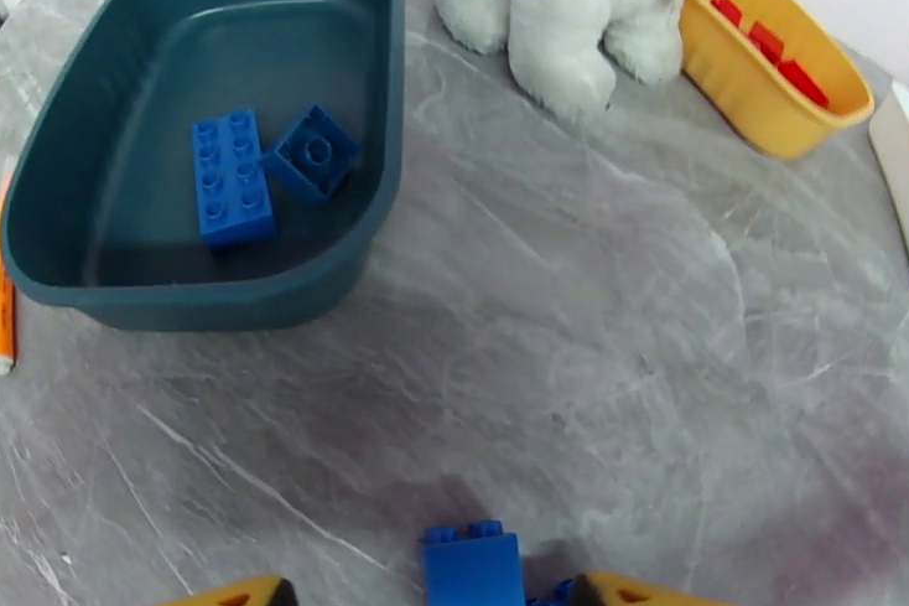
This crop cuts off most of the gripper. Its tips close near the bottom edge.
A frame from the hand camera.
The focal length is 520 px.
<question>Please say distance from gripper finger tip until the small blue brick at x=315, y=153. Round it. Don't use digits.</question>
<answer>seven inches</answer>
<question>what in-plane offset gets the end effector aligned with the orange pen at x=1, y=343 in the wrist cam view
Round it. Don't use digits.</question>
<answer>left by eight inches / up by zero inches</answer>
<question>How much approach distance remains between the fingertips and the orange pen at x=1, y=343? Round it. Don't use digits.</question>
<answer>four inches</answer>
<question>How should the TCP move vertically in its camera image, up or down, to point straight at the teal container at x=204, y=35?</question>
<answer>up</answer>
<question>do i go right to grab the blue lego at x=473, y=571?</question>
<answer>yes</answer>
